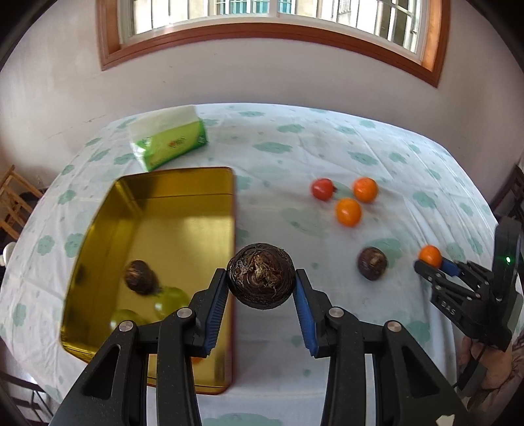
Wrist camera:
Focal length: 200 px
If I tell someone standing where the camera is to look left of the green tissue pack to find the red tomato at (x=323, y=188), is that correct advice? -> No.
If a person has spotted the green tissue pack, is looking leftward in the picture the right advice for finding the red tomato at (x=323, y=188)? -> No.
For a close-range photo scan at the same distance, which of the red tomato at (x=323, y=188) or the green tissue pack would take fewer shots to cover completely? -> The red tomato.
